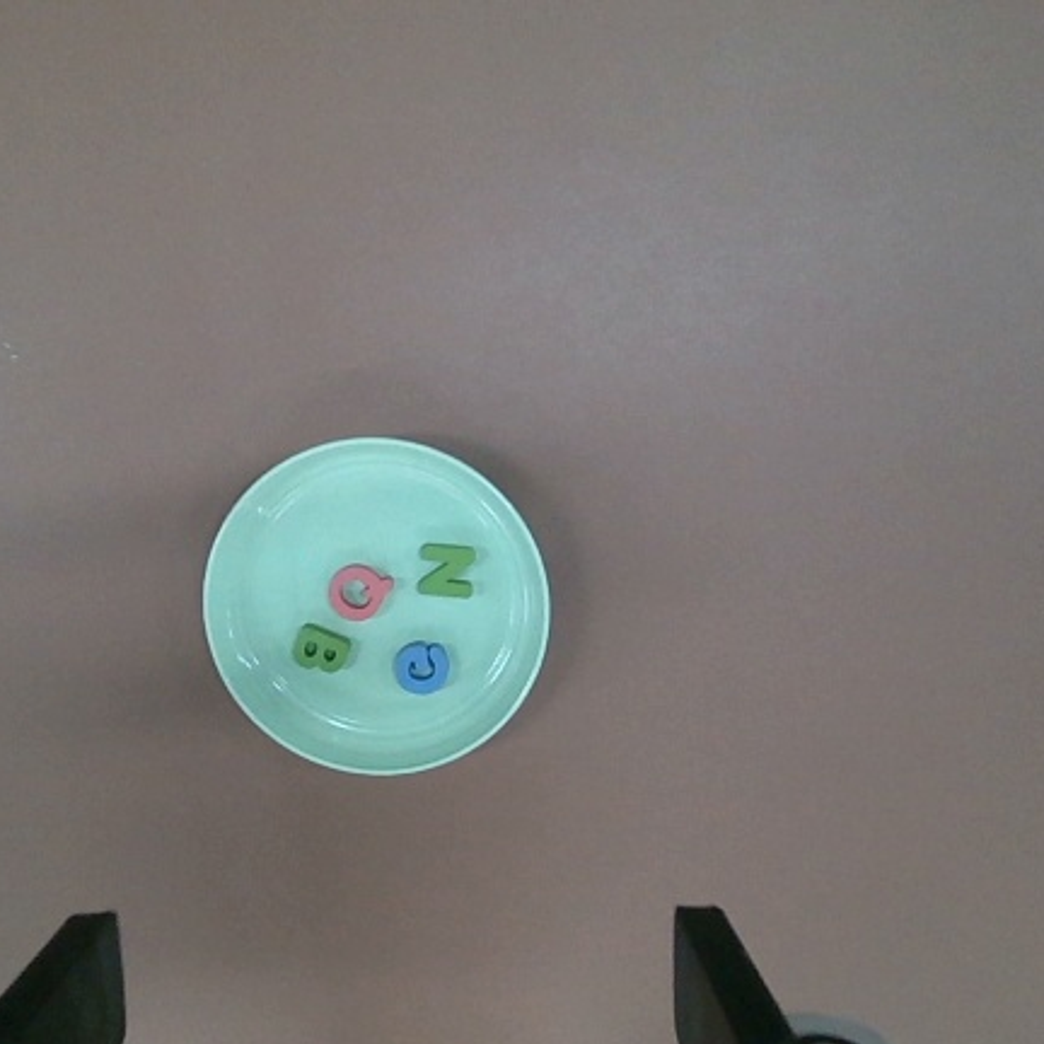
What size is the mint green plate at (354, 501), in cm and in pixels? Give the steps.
Actual size ≈ 19.6 cm
Opposite edges: (204, 606), (547, 606)
Size in the image = 547 - 204 = 343 px
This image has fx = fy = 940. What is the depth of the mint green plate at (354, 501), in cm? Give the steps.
Depth = focal length * actual size / size in the image = 940 * 19.6 / 343 = 53.7 cm
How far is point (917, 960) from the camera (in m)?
0.59
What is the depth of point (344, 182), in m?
0.51
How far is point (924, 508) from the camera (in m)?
0.53
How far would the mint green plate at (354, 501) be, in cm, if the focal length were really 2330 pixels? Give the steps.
Depth = focal length * actual size / size in the image = 2330 * 19.6 / 343 = 133.1 cm
